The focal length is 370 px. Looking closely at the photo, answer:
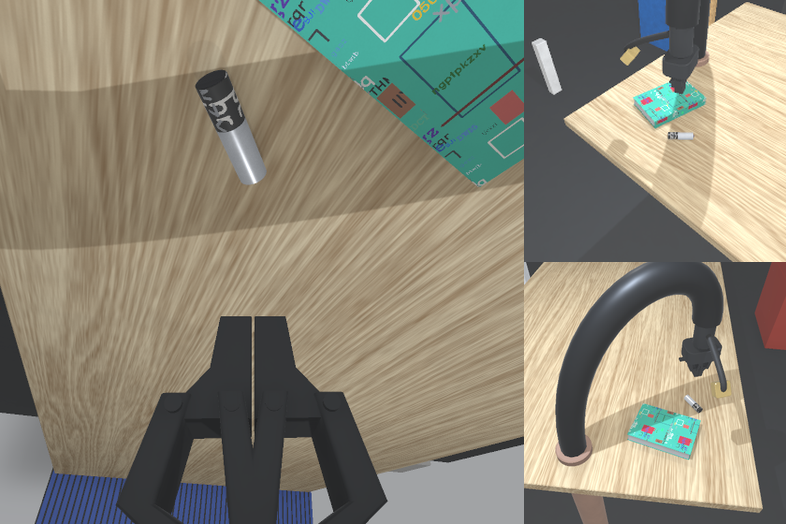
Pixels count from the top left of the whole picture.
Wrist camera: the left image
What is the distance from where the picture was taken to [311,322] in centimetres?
40.6

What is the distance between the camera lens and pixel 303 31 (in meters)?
0.158

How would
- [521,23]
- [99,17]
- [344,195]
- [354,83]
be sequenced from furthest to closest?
1. [344,195]
2. [354,83]
3. [99,17]
4. [521,23]

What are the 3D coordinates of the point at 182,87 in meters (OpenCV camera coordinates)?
(-0.044, -0.097, 0.204)

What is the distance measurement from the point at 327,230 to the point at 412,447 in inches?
30.95

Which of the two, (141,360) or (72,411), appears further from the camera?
(72,411)

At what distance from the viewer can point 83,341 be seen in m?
0.450

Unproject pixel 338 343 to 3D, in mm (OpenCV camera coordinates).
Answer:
(92, 99, 446)

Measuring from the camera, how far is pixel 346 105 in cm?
21.1

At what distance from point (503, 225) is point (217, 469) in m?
1.118

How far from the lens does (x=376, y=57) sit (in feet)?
0.544

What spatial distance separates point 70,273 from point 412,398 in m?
0.532

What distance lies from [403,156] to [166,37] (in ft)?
0.507

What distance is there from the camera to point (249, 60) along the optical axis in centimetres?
19.2

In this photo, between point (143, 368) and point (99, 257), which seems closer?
point (99, 257)

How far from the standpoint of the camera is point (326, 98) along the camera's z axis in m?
0.207

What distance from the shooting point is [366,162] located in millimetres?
241
